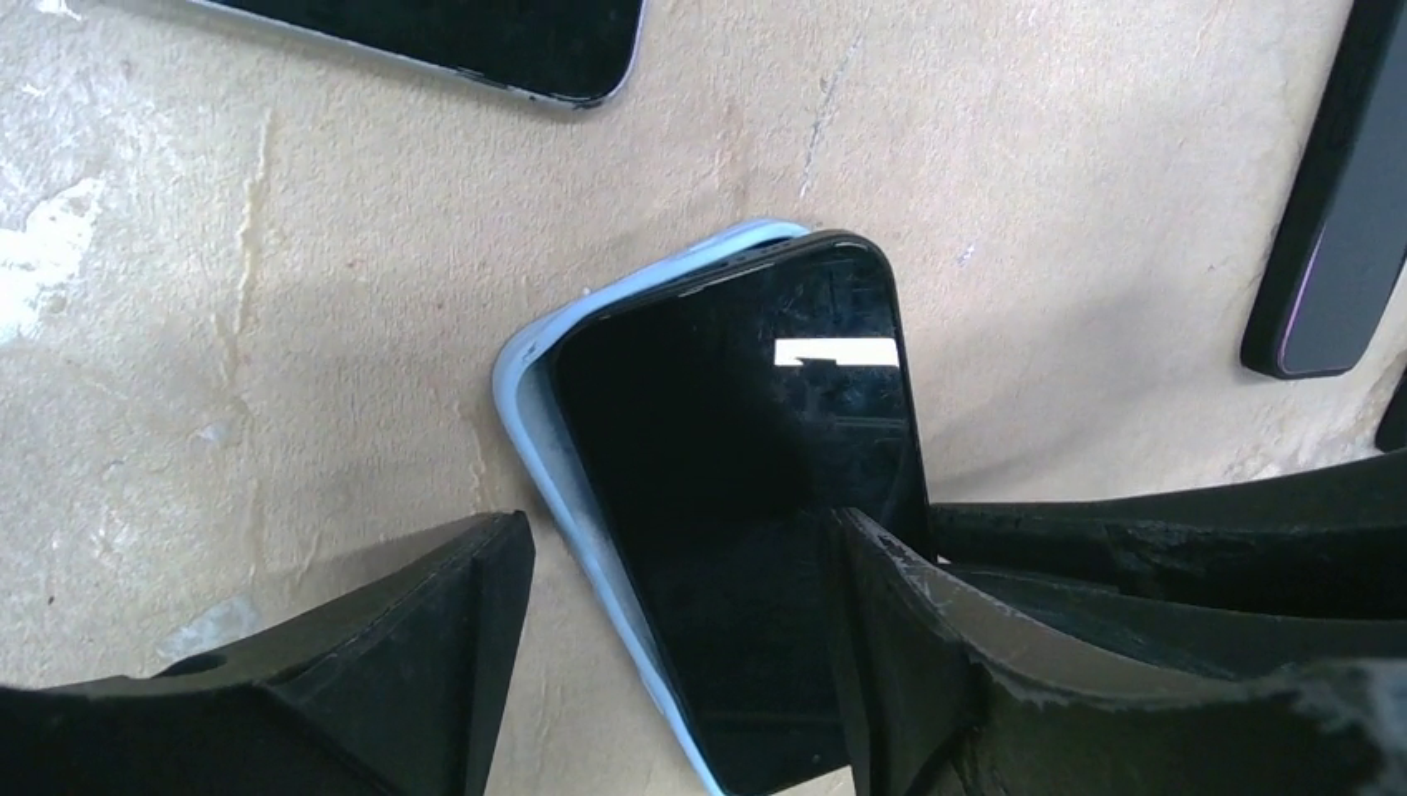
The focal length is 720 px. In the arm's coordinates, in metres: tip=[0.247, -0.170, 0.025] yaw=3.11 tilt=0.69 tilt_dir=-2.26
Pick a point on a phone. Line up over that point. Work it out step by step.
Phone: at (739, 498)
Spot straight below the gripper: (672, 520)
Offset right in the picture: about 0.015 m
Offset up in the picture: about 0.003 m
Picture right, in the arm's axes = (cos(yaw), sin(yaw)) = (cos(3.11), sin(3.11)) = (-1.000, 0.032)
Picture up, in the arm's axes = (-sin(yaw), cos(yaw)) = (-0.032, -1.000)
Move = offset right * picture right + offset up * picture up = 0.015 * (-1.000, 0.032) + 0.003 * (-0.032, -1.000) = (-0.015, -0.003) m
Goal = tip + move = (0.247, -0.170) + (-0.015, -0.003) = (0.232, -0.173) m
Length of the move = sqrt((-0.015)^2 + (-0.003)^2) = 0.015 m
Lined up before the move (within 0.02 m)? 0.015 < 0.02, so yes
